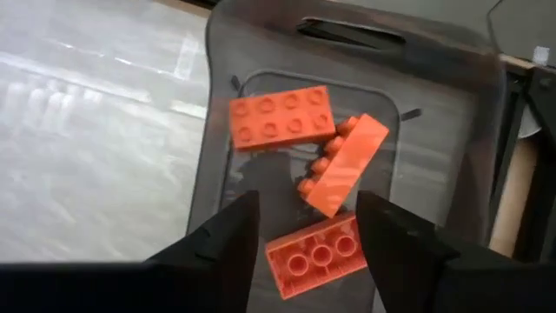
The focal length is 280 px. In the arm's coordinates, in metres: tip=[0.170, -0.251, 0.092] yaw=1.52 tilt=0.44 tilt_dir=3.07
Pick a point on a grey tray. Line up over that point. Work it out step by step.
Grey tray: at (217, 130)
Going straight down, the gripper lands at: (290, 192)
Error right in the image: about -0.053 m
Error up in the image: about 0.044 m
Image right, in the arm's axes = (cos(yaw), sin(yaw)) = (cos(1.52), sin(1.52)) = (0.051, 0.999)
Image up, in the arm's axes = (-sin(yaw), cos(yaw)) = (-0.999, 0.051)
Move = error right * image right + error up * image up = -0.053 * (0.051, 0.999) + 0.044 * (-0.999, 0.051) = (-0.047, -0.051) m
Target = tip + move = (0.170, -0.251) + (-0.047, -0.051) = (0.123, -0.302) m
Length of the move = sqrt((-0.047)^2 + (-0.051)^2) = 0.069 m
Lined up before moving (within 0.02 m)? 0.069 >= 0.02, so no
